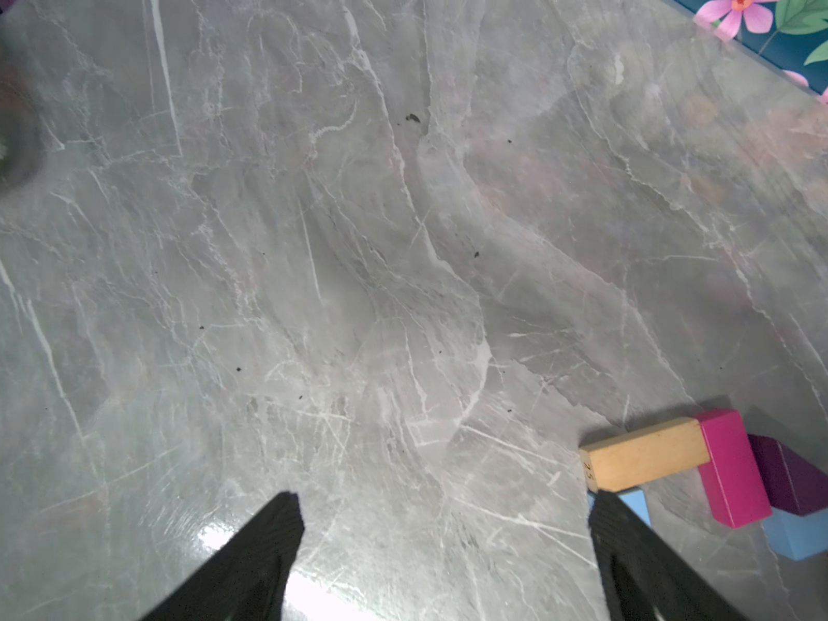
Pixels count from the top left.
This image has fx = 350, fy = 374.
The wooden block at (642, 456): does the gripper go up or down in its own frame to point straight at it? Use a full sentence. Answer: For pointing at the wooden block at (642, 456), the required vertical shift in the gripper's frame is down.
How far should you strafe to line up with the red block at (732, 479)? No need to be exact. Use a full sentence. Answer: The side-to-side move that centers the gripper on the red block at (732, 479) is 0.17 m to the right.
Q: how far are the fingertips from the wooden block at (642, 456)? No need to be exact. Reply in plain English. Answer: Straight-line range from the fingertips to the wooden block at (642, 456): 0.17 m.
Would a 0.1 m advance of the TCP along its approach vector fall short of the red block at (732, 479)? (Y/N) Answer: N.
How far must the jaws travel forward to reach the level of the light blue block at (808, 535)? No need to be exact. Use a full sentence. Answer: The remaining forward travel before the fingers are even with the light blue block at (808, 535) is 0.07 m.
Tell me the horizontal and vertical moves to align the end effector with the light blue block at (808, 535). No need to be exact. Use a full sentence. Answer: Getting the TCP in line with the light blue block at (808, 535) takes 0.22 m to the right and 0.12 m down.
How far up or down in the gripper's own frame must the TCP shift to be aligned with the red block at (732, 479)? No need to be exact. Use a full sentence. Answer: The up/down offset of the red block at (732, 479) from the tool axis, in gripper coordinates, is 0.09 m down.
